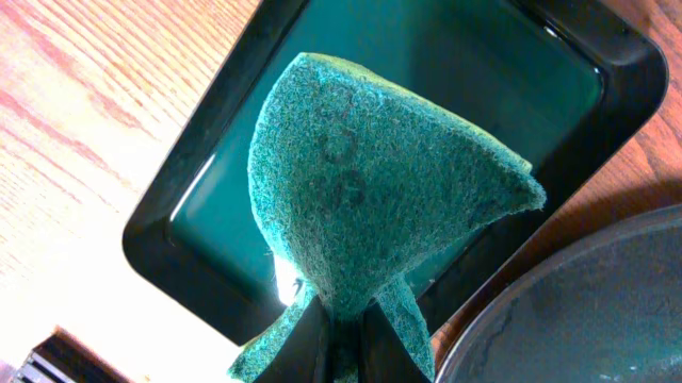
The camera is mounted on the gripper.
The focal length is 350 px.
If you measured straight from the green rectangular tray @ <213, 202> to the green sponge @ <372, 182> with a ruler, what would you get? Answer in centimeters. 19.0 cm
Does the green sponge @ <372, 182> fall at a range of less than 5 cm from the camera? no
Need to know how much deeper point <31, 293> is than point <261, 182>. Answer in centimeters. 19.3 cm
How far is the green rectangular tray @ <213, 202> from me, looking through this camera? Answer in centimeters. 24.2 cm
